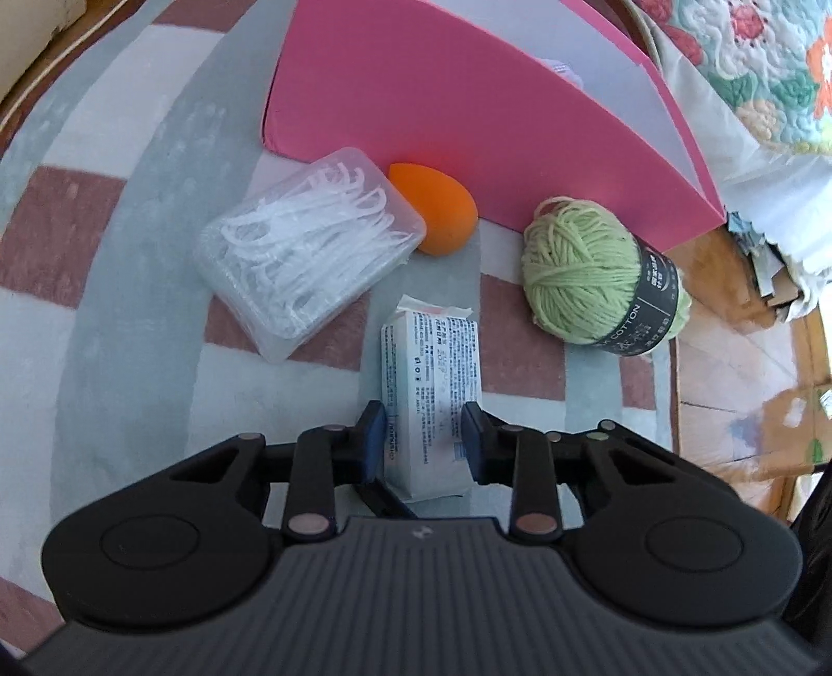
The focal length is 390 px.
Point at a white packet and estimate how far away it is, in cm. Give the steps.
Location: (432, 395)
Endpoints: (429, 305), (433, 498)
Size in pixels = √((433 − 429)² + (498 − 305)²) = 193 px
Physical size ≈ 8.3 cm
Depth = focal length × physical size / size in pixels = 390 × 8.3 / 193 = 16.8 cm
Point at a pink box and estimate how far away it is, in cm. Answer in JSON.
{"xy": [468, 120], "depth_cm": 15.7}
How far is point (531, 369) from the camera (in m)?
0.220
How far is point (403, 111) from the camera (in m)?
0.154
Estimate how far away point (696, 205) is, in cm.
19.0
